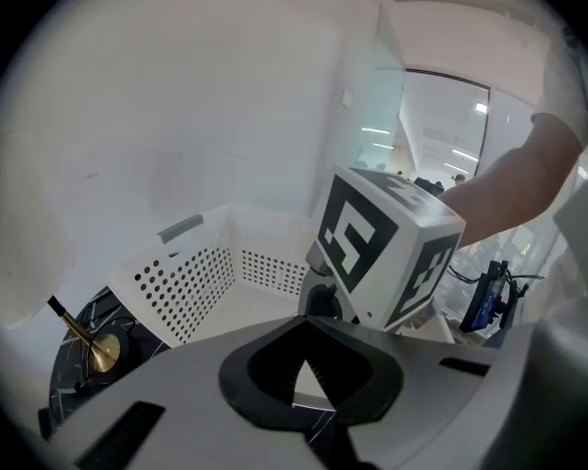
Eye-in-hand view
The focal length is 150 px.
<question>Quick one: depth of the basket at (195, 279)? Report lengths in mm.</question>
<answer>About 232mm from the camera.</answer>
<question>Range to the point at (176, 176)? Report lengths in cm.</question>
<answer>Somewhere near 36.7cm.</answer>
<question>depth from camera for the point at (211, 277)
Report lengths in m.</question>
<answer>Looks like 0.274m.</answer>
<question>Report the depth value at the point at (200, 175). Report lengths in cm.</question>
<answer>The depth is 41.8cm.</answer>
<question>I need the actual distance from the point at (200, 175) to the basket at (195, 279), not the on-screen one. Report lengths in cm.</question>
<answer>Straight line: 34.6cm.</answer>
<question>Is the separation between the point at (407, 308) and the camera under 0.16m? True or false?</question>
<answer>true</answer>
